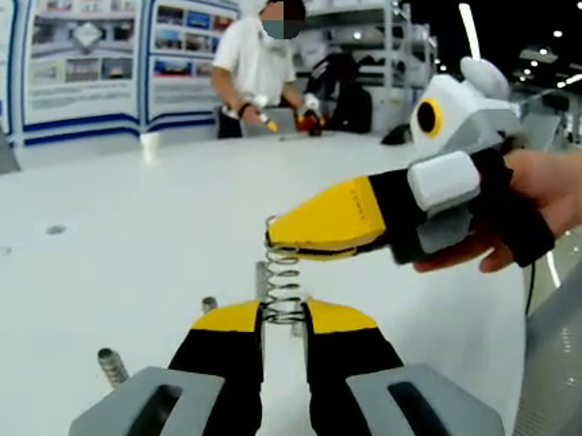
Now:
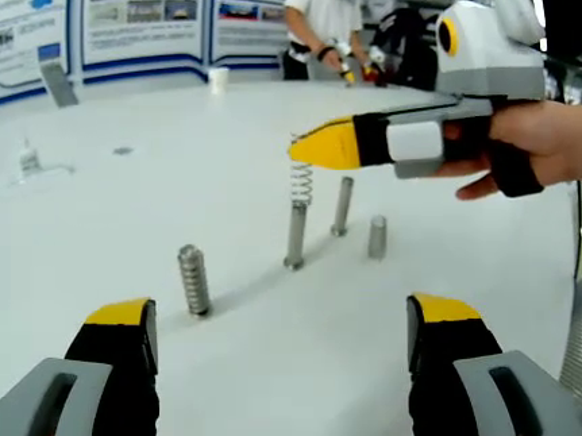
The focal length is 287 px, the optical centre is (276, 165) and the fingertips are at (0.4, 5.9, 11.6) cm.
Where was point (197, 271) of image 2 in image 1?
[117, 370]
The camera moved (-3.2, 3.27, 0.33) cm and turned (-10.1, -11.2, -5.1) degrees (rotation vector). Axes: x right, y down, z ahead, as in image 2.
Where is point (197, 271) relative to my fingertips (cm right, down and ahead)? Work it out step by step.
In image 1: (117, 370)
Lens distortion: too large to triangulate
Depth ≈ 15.9 cm
Right of the camera ≈ -4.7 cm
Down from the camera ≈ 6.4 cm
Offset = (right, down, depth) - fingertips = (-4.7, 6.4, 15.9) - (0.4, 5.9, 11.6) = (-5.1, 0.5, 4.3) cm
Would the fingertips close on that exact spot? no
